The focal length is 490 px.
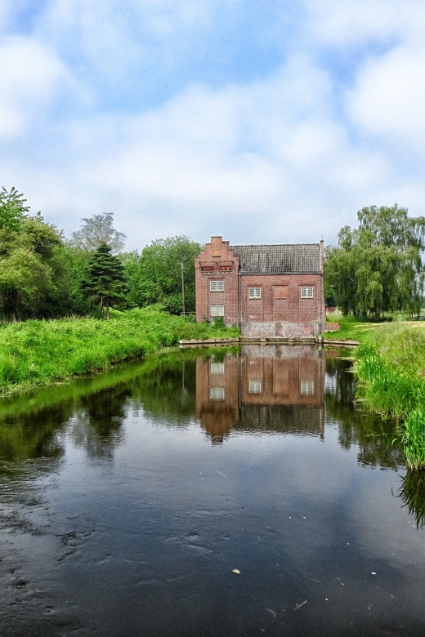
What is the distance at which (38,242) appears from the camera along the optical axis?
3716cm

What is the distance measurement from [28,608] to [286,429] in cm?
782

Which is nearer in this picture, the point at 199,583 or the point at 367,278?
the point at 199,583

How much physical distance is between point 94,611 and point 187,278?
54.6 meters

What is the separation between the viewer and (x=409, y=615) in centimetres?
468

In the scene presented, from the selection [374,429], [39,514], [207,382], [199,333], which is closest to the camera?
[39,514]

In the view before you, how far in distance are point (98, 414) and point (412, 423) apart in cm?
785

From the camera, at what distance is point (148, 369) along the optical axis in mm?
22781

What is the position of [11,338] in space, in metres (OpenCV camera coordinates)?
(-7.68, 0.77, 18.92)

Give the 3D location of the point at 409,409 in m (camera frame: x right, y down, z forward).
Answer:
(4.51, 2.09, 11.34)

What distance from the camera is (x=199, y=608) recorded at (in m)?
4.78

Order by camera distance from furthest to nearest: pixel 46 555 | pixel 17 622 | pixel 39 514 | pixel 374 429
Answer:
pixel 374 429, pixel 39 514, pixel 46 555, pixel 17 622

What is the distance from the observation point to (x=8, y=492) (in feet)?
25.1

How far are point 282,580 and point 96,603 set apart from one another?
1914 millimetres

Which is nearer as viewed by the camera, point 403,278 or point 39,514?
point 39,514

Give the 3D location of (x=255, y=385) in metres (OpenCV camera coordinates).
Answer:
(1.59, 2.47, 18.34)

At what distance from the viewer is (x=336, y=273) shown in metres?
48.2

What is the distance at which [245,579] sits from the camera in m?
5.25

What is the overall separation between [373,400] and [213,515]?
295 inches

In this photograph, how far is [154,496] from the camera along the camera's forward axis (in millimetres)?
7473

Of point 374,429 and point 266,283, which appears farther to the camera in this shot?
point 266,283

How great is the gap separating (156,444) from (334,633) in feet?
20.8

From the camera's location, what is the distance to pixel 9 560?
5605mm
